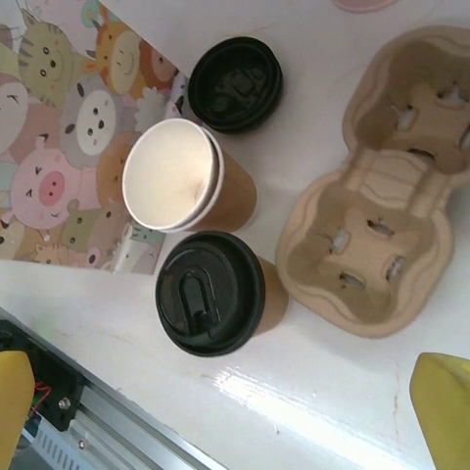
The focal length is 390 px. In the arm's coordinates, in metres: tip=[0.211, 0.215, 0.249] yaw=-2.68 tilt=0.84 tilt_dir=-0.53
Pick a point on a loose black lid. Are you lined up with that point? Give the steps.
Loose black lid: pixel (237, 82)
Going straight down, the gripper lands at: (370, 336)
Gap right in the picture ≈ -0.111 m
Gap up in the picture ≈ 0.235 m
Picture right, in the arm's axes = (cos(yaw), sin(yaw)) = (cos(-2.68), sin(-2.68)) = (-0.895, -0.445)
Picture up, in the arm's axes = (-sin(yaw), cos(yaw)) = (0.445, -0.895)
Move = gap right * picture right + gap up * picture up = -0.111 * (-0.895, -0.445) + 0.235 * (0.445, -0.895) = (0.204, -0.161) m
Goal = tip + move = (0.211, 0.215) + (0.204, -0.161) = (0.415, 0.054) m
Length of the move = sqrt(0.204^2 + (-0.161)^2) = 0.260 m
Lined up (within 0.02 m)? 0.260 >= 0.02, so no
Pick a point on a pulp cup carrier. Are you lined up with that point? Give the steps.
Pulp cup carrier: pixel (395, 187)
Going straight down, the gripper lands at: (370, 336)
Gap right in the picture ≈ 0.023 m
Gap up in the picture ≈ 0.097 m
Picture right, in the arm's axes = (cos(yaw), sin(yaw)) = (cos(-2.68), sin(-2.68)) = (-0.895, -0.445)
Picture up, in the arm's axes = (-sin(yaw), cos(yaw)) = (0.445, -0.895)
Move = gap right * picture right + gap up * picture up = 0.023 * (-0.895, -0.445) + 0.097 * (0.445, -0.895) = (0.023, -0.097) m
Goal = tip + move = (0.211, 0.215) + (0.023, -0.097) = (0.234, 0.118) m
Length of the move = sqrt(0.023^2 + (-0.097)^2) = 0.100 m
Lined up (within 0.02 m)? 0.100 >= 0.02, so no
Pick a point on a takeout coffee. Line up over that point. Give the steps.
Takeout coffee: pixel (210, 292)
Going straight down, the gripper lands at: (370, 336)
Gap right in the picture ≈ -0.090 m
Gap up in the picture ≈ 0.029 m
Picture right, in the arm's axes = (cos(yaw), sin(yaw)) = (cos(-2.68), sin(-2.68)) = (-0.895, -0.445)
Picture up, in the arm's axes = (-sin(yaw), cos(yaw)) = (0.445, -0.895)
Move = gap right * picture right + gap up * picture up = -0.090 * (-0.895, -0.445) + 0.029 * (0.445, -0.895) = (0.093, 0.014) m
Goal = tip + move = (0.211, 0.215) + (0.093, 0.014) = (0.304, 0.229) m
Length of the move = sqrt(0.093^2 + 0.014^2) = 0.094 m
Lined up before moving (within 0.02 m)? 0.094 >= 0.02, so no
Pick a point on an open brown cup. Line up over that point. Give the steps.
Open brown cup: pixel (171, 175)
Going straight down, the gripper lands at: (370, 336)
Gap right in the picture ≈ -0.159 m
Gap up in the picture ≈ 0.137 m
Picture right, in the arm's axes = (cos(yaw), sin(yaw)) = (cos(-2.68), sin(-2.68)) = (-0.895, -0.445)
Picture up, in the arm's axes = (-sin(yaw), cos(yaw)) = (0.445, -0.895)
Move = gap right * picture right + gap up * picture up = -0.159 * (-0.895, -0.445) + 0.137 * (0.445, -0.895) = (0.203, -0.052) m
Goal = tip + move = (0.211, 0.215) + (0.203, -0.052) = (0.414, 0.163) m
Length of the move = sqrt(0.203^2 + (-0.052)^2) = 0.210 m
Lined up before moving (within 0.02 m)? 0.210 >= 0.02, so no
